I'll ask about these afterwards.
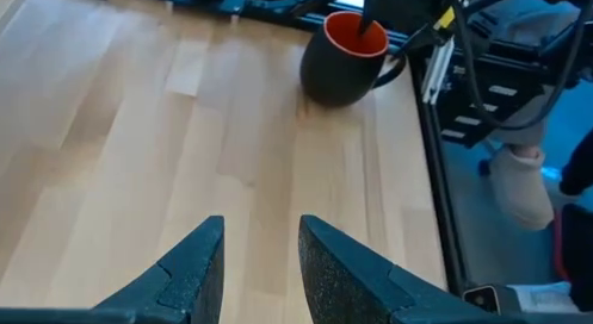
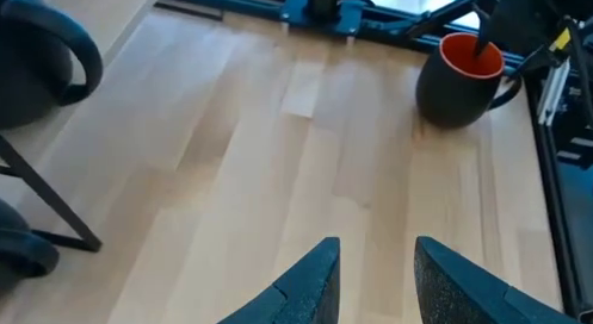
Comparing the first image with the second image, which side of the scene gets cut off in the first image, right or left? Left
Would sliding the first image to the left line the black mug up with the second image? No
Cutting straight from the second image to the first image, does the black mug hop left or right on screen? Left
